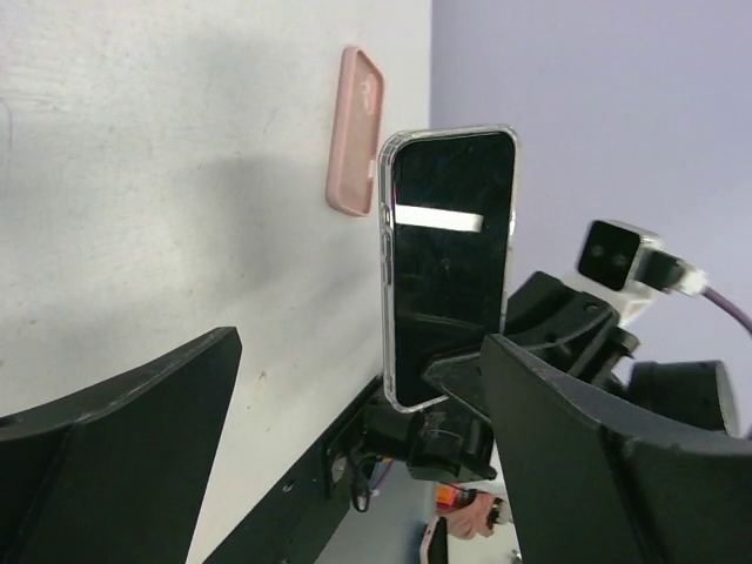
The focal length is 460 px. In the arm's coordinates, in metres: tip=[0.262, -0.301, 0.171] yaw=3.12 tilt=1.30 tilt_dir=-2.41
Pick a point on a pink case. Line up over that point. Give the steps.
Pink case: at (357, 129)
Spot straight below the gripper: (47, 302)
Offset right in the picture ≈ 0.300 m
Offset up in the picture ≈ 0.118 m
Picture right, in the arm's axes = (cos(yaw), sin(yaw)) = (cos(3.12), sin(3.12)) = (-1.000, 0.022)
Picture up, in the arm's axes = (-sin(yaw), cos(yaw)) = (-0.022, -1.000)
Move = offset right × picture right + offset up × picture up = 0.300 × (-1.000, 0.022) + 0.118 × (-0.022, -1.000) = (-0.303, -0.111) m
Goal = tip + move = (0.262, -0.301) + (-0.303, -0.111) = (-0.041, -0.412) m
Length of the move = √((-0.303)² + (-0.111)²) = 0.323 m
Already lined up (within 0.02 m)? 0.323 ≥ 0.02, so no
